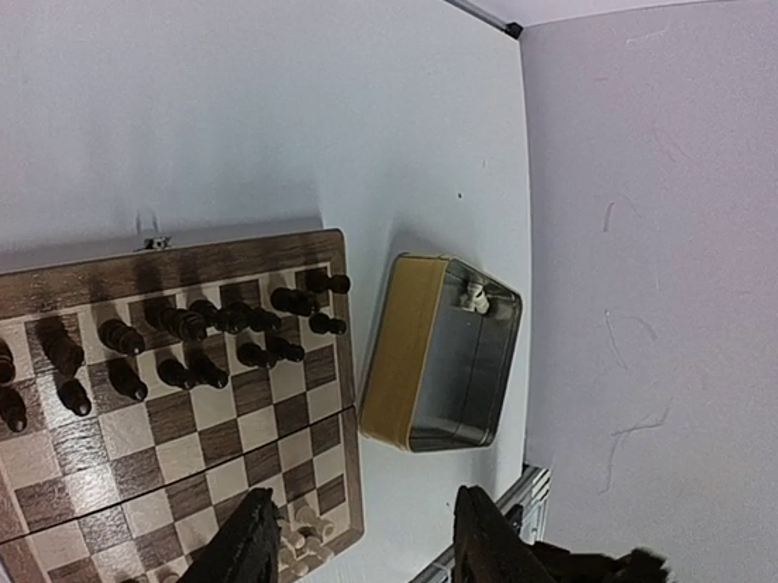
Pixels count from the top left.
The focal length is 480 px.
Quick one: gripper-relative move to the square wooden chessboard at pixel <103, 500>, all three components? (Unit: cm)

15.7 left / 13.7 down / 8.6 forward

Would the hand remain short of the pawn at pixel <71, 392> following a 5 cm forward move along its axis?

yes

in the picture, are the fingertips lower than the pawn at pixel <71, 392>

yes

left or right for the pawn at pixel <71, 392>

left

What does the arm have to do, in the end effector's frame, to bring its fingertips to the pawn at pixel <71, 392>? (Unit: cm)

15.6 left / 6.3 down / 10.0 forward

